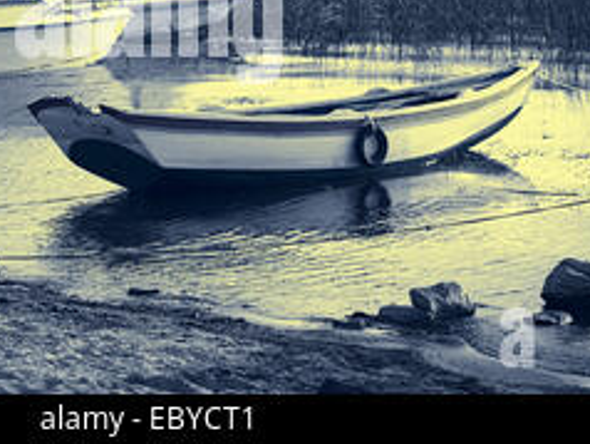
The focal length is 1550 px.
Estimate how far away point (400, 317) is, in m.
10.461
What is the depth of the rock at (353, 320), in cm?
1043.8
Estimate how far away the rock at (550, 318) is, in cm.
1060.2
